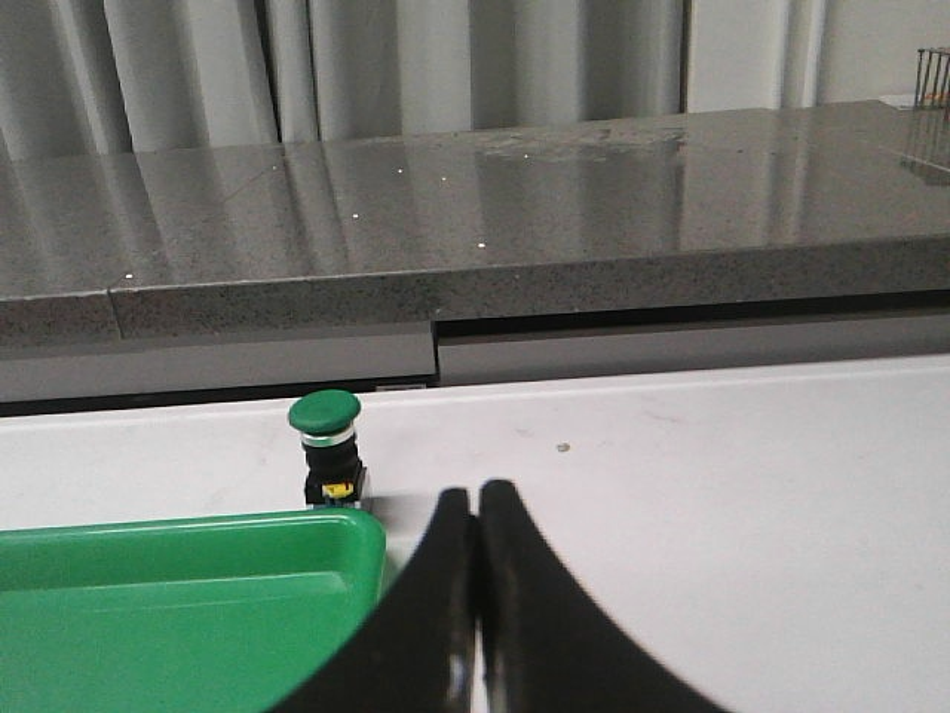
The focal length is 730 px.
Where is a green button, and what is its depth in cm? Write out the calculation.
Position in the image: (324, 412)
Edges: (290, 412), (358, 412)
Span in pixels = 358 - 290 = 68 px
Actual span ≈ 3.7 cm
Distance = focal length · actual span / span in pixels = 730 · 3.7 / 68 = 39.7 cm
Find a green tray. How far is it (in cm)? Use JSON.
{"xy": [210, 612], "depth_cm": 37.0}
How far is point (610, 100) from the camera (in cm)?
111.0
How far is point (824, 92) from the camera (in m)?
1.09
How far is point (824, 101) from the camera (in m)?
1.09
